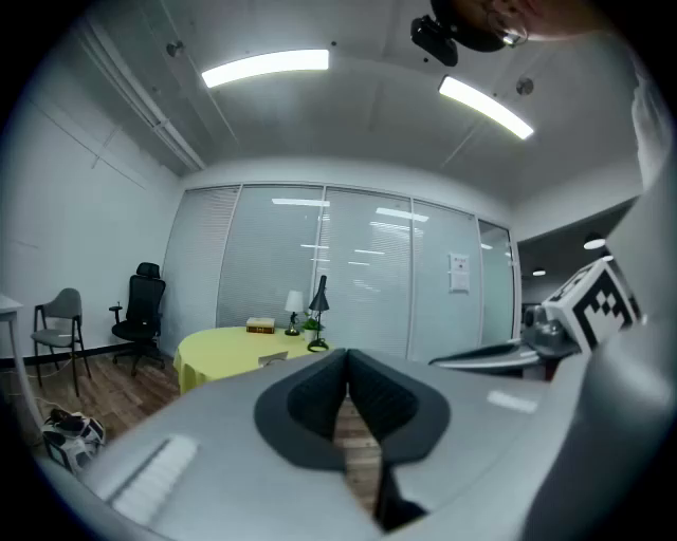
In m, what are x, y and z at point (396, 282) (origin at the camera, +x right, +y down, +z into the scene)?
(0.598, 0.141, 1.678)

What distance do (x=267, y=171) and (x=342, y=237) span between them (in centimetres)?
135.7

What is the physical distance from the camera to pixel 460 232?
6.034 ft

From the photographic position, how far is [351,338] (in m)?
1.555

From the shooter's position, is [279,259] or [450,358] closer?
[450,358]

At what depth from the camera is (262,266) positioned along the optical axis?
161.4 centimetres

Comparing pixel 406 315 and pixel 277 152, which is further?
pixel 277 152

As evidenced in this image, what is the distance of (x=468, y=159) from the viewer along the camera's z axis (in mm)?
2073

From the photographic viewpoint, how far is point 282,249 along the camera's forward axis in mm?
1656

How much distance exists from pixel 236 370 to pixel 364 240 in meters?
1.576

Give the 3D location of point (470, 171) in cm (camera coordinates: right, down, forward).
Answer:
(223.0, -170.2, 204.5)

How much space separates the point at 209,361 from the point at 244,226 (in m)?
1.549

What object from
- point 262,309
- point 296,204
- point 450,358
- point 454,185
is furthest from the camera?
point 454,185

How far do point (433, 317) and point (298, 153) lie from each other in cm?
269.6

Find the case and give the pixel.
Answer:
[273,360]

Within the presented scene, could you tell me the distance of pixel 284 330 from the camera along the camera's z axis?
4.585 ft

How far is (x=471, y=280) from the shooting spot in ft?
5.713

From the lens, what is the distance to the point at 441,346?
5.214 feet
